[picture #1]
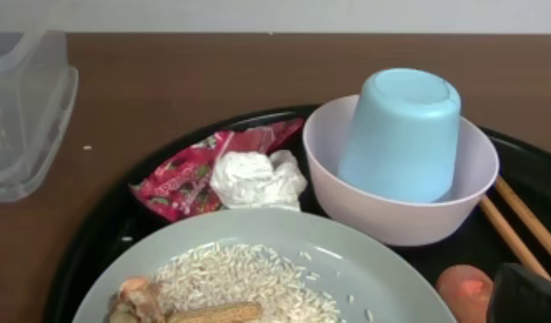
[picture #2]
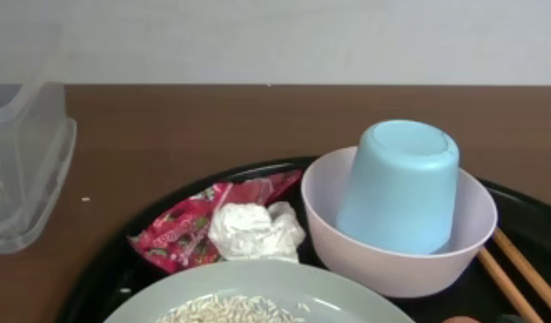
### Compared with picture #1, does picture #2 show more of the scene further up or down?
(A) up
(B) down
(A)

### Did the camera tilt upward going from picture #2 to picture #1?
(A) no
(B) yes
(A)

